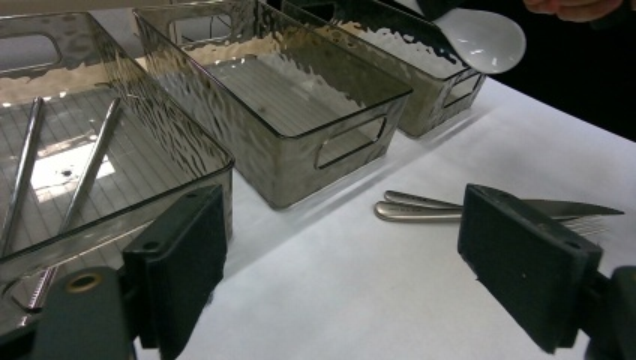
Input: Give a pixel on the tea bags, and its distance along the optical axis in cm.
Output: not found
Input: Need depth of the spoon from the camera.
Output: 26.3cm
